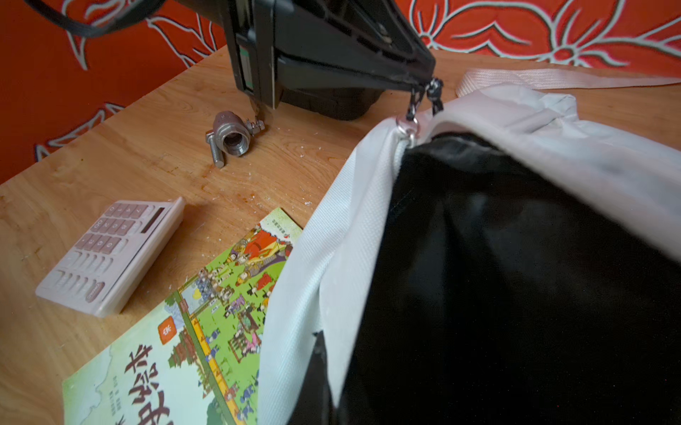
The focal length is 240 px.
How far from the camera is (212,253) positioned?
264 mm

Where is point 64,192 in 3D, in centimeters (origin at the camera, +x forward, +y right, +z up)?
(36.1, -40.6, 1.8)

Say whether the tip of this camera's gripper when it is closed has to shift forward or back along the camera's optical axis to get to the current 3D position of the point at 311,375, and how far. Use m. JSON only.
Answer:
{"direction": "back", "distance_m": 0.025}

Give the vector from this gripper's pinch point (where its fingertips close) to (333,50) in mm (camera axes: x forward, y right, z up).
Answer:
(13, 2, 116)

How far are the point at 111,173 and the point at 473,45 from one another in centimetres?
66.2

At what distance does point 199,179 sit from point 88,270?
14.8cm

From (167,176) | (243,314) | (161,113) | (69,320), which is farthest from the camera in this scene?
(161,113)

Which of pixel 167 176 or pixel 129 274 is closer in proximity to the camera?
pixel 129 274

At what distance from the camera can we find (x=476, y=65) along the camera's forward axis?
1.341 ft

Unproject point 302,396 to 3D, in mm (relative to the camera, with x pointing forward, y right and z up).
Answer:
(63, -8, -47)

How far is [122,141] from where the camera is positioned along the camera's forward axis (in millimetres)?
422

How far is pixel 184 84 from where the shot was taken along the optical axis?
52.6 centimetres

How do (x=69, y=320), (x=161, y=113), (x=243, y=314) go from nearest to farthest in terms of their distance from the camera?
(x=243, y=314), (x=69, y=320), (x=161, y=113)

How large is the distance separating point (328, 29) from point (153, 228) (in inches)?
10.32

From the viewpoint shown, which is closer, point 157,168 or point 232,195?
point 232,195

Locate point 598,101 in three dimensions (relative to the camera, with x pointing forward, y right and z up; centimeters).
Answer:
(32.0, 35.7, 13.0)

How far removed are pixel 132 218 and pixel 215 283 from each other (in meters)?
0.139

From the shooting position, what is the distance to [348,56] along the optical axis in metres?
0.111

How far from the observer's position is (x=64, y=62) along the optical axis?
0.443 m

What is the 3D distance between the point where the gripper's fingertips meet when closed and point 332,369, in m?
0.026

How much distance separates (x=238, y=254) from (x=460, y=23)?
531 millimetres

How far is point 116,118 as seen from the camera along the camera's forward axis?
1.557 ft

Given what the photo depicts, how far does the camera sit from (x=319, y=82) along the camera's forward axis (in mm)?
126

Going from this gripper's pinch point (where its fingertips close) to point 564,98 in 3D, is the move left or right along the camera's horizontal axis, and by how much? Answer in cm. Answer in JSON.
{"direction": "right", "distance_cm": 27.8}

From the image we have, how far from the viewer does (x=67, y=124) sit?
47.2cm

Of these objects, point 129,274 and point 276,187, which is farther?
point 276,187

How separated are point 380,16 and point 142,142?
455mm
